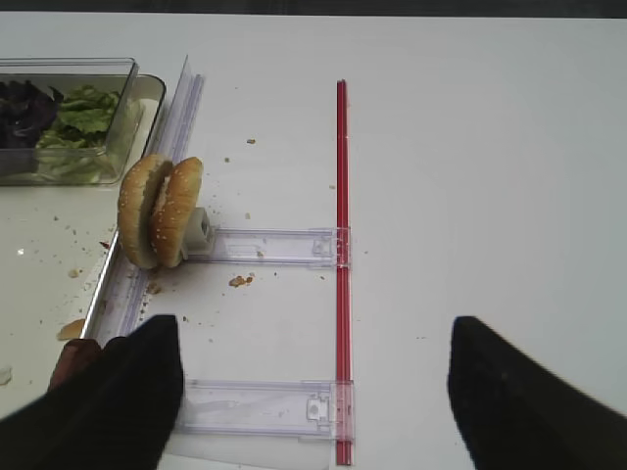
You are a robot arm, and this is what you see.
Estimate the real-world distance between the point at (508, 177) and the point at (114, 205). about 36.6 cm
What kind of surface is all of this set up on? It's a smooth, pale white or light grey surface with some crumbs scattered on it.
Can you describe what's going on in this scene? A pale work surface is seen from above, with two dark gripper fingers at the bottom edge. On the left, golden bun pieces stand on edge by a clear plastic divider, near a clear-sided container of green and purple leaves. Clear strips and a thin dark red line mark out sections, and the right side is mostly empty.
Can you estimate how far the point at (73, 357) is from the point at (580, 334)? about 35.2 cm
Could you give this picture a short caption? Food items at a robot's workstation
